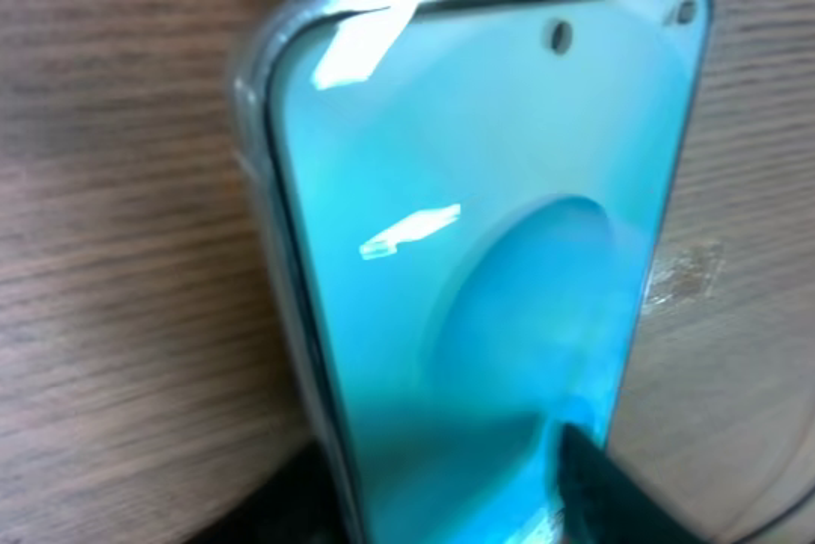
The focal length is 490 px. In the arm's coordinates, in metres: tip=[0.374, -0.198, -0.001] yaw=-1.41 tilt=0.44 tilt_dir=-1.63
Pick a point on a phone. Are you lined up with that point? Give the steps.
Phone: at (462, 127)
Spot straight below the gripper: (456, 446)
Error right in the picture ≈ 0.001 m
Error up in the picture ≈ 0.062 m
Picture right, in the arm's axes = (cos(yaw), sin(yaw)) = (cos(-1.41), sin(-1.41)) = (0.160, -0.987)
Picture up, in the arm's axes = (-sin(yaw), cos(yaw)) = (0.987, 0.160)
Move = error right · picture right + error up · picture up = 0.001 · (0.160, -0.987) + 0.062 · (0.987, 0.160) = (0.061, 0.009) m
Target = tip + move = (0.374, -0.198) + (0.061, 0.009) = (0.435, -0.189) m
Distance to move = √(0.061² + 0.009²) = 0.062 m
Lined up (within 0.02 m)? 0.062 ≥ 0.02, so no
